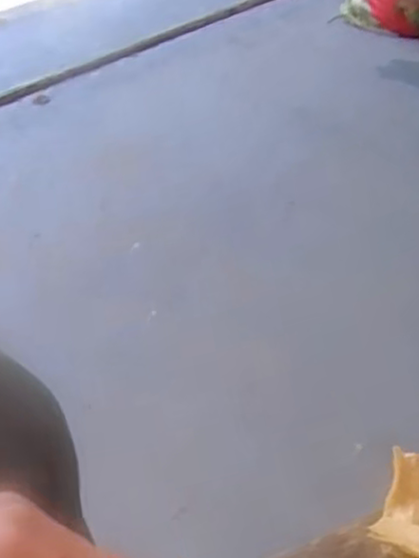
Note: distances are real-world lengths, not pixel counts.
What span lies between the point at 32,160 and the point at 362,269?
71.4 cm

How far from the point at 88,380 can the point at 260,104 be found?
2.515 feet

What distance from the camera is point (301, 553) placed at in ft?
1.003

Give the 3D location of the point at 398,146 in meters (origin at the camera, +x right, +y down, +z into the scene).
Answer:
(0.355, -0.249, 1.320)

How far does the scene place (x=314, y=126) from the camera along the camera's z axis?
4.644 feet

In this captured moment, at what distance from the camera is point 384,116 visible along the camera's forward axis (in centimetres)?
145.0

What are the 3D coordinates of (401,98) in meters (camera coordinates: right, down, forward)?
(0.420, -0.397, 1.538)

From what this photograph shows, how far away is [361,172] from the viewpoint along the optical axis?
4.133ft

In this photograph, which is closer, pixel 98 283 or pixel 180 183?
pixel 98 283

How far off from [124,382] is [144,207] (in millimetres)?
375

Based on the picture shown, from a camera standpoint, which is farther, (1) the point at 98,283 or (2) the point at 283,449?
(1) the point at 98,283

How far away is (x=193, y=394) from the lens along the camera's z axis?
3.215ft

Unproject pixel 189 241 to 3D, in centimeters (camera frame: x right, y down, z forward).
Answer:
(-3.4, -6.2, 116.5)

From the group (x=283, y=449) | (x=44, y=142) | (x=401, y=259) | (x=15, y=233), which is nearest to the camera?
(x=283, y=449)

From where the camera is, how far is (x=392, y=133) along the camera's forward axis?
137.3 cm

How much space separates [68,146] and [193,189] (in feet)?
1.104

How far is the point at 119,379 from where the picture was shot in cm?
99.6

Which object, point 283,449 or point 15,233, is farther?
point 15,233

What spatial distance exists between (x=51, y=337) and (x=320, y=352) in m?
0.403

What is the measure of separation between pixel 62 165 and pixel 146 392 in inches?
23.36

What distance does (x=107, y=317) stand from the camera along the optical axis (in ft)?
3.506

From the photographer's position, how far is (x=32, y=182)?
1355 millimetres

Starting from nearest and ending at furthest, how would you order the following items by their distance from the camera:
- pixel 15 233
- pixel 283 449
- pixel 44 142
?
pixel 283 449, pixel 15 233, pixel 44 142
